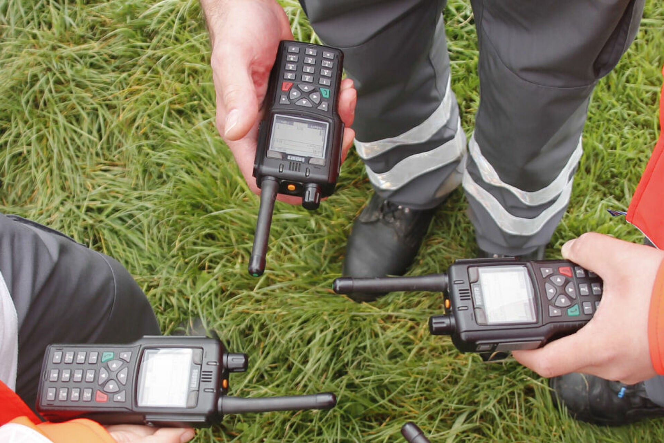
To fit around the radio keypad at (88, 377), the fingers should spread 3.9cm.
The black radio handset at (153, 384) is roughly 6.7cm across.
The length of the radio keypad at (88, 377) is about 6.3cm.
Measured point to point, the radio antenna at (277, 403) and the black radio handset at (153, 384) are 9.6cm apart.
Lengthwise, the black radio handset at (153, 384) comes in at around 22.4cm.
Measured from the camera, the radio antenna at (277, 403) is 62.8cm away.
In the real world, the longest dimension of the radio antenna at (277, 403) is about 8.9cm.
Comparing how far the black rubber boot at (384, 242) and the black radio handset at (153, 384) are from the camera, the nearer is the black radio handset.
